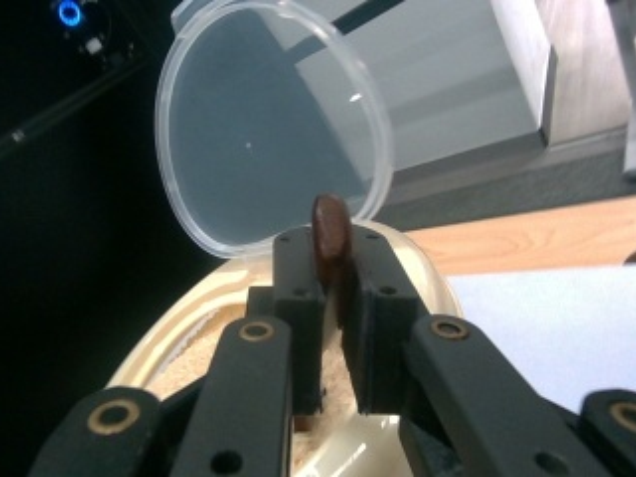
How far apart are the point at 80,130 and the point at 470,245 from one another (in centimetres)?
112.8

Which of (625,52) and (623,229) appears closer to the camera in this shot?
(623,229)

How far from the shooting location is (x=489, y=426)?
53mm

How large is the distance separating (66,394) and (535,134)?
177.6cm

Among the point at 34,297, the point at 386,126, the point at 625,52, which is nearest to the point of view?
the point at 386,126

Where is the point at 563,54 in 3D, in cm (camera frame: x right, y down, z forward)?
(119.6, -90.1, 218.7)

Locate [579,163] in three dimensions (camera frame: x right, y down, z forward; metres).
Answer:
(0.875, -0.251, 1.509)

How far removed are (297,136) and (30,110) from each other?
1.172 meters

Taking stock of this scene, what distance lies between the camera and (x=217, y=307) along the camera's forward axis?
0.851 feet

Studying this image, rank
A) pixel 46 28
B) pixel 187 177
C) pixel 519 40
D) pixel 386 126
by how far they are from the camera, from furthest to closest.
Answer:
pixel 519 40, pixel 46 28, pixel 187 177, pixel 386 126

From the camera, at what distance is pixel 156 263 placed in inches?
51.78

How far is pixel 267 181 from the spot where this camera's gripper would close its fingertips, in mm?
134

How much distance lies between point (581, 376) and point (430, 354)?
252mm

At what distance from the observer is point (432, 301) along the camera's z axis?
0.547 feet

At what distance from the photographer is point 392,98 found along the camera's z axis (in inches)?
69.10

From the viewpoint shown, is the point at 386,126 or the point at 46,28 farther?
the point at 46,28

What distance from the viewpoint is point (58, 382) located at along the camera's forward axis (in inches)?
41.77

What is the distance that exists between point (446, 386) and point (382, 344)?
20 mm

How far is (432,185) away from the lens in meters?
1.879

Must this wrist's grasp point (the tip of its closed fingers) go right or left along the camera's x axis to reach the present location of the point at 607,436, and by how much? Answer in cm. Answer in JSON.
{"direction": "right", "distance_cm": 3.4}

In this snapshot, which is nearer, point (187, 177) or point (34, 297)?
point (187, 177)

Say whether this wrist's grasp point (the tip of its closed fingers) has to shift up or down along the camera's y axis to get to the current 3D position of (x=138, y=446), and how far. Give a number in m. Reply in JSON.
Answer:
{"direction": "down", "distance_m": 0.019}

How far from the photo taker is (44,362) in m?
1.039

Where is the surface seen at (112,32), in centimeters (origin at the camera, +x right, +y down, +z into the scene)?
(-62.2, -62.2, 125.6)

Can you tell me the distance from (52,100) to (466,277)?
47.11 inches

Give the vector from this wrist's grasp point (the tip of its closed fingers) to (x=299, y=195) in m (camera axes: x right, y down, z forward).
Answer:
(-0.011, -0.029, 0.116)

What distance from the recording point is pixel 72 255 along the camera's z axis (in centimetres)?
111.8
